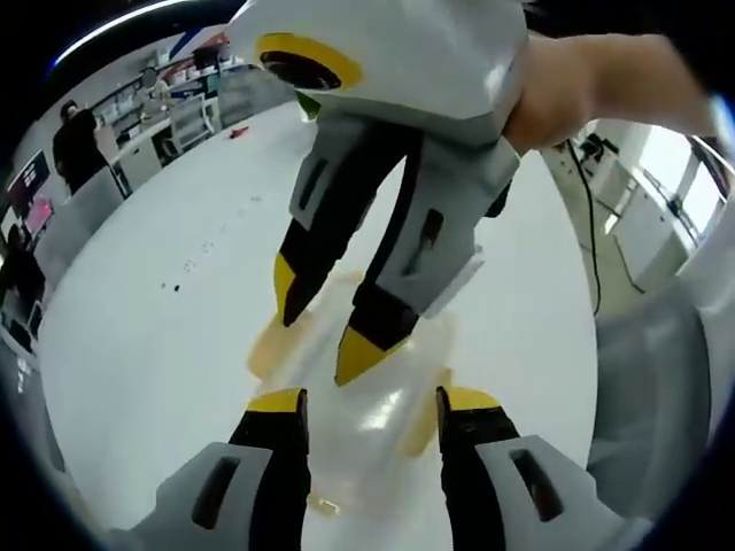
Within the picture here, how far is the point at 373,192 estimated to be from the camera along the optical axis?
11.5 centimetres

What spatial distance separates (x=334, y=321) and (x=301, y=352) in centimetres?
4.9

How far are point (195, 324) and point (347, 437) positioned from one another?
220mm

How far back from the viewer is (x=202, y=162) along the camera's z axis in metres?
0.52

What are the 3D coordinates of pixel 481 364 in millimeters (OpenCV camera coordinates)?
(114, 92, 227)

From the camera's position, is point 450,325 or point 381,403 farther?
point 450,325

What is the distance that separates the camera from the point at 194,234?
33.2 centimetres

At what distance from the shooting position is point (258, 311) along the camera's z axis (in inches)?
10.04

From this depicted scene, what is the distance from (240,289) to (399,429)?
0.784 feet

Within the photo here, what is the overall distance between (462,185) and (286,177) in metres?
0.45

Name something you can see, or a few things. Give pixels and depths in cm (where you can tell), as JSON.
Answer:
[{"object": "white table", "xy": [172, 320], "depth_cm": 23.5}, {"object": "yellow latch", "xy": [272, 344]}]

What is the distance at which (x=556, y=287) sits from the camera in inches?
11.46

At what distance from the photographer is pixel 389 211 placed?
0.37 meters

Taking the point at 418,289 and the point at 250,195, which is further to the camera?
the point at 250,195

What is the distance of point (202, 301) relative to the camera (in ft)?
0.84

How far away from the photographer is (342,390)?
0.21 m

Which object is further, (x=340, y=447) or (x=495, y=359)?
(x=495, y=359)

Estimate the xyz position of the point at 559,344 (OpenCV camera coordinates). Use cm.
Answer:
(23.8, 8.7, 23.5)
